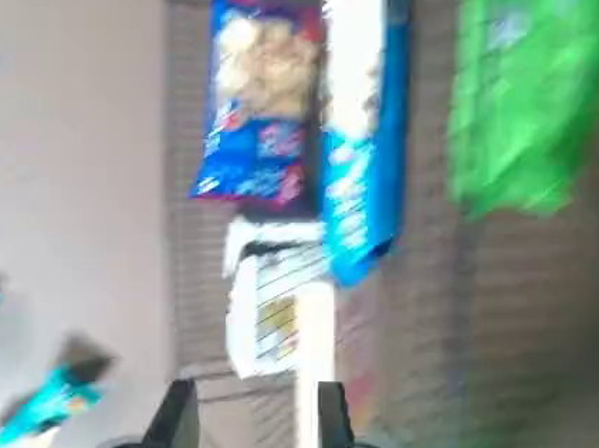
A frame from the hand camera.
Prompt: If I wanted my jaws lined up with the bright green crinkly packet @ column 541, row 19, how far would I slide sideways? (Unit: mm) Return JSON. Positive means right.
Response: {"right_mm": 103}

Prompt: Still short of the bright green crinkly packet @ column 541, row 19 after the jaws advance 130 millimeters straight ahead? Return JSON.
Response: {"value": false}

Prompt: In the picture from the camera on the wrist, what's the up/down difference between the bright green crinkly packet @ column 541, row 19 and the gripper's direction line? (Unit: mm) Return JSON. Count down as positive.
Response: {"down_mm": -121}

